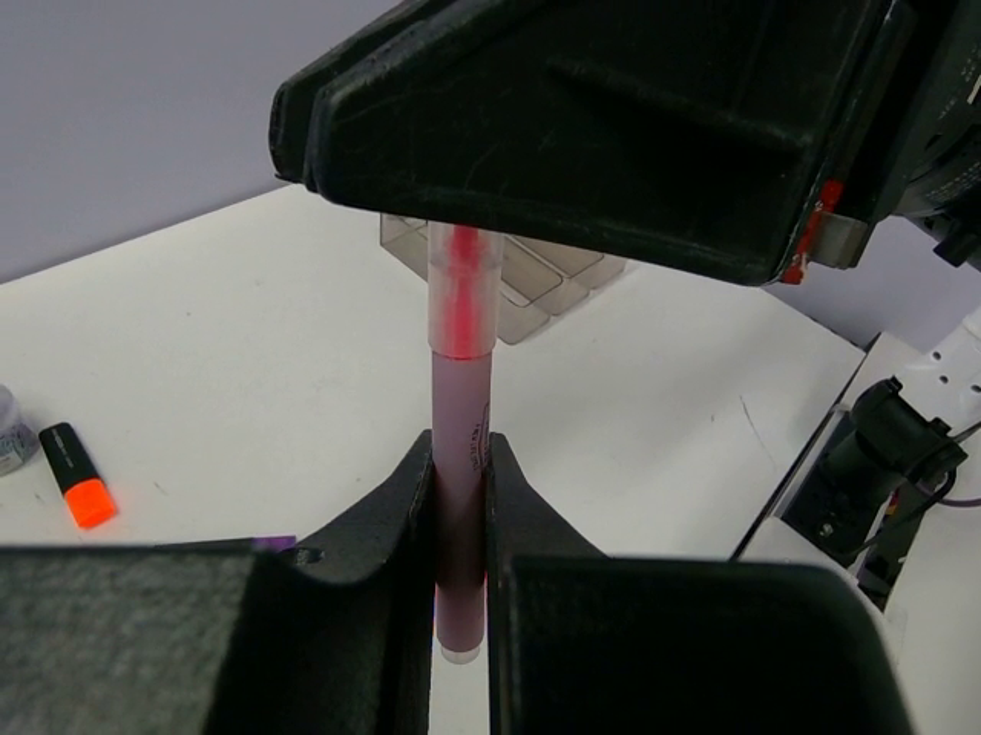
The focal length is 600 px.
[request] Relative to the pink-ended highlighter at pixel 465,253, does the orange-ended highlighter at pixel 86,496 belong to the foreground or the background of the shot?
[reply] the background
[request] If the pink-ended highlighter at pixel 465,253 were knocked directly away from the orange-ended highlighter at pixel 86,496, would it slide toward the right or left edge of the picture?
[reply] right
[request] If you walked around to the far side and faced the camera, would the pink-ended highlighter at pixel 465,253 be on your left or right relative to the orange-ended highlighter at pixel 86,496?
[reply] left
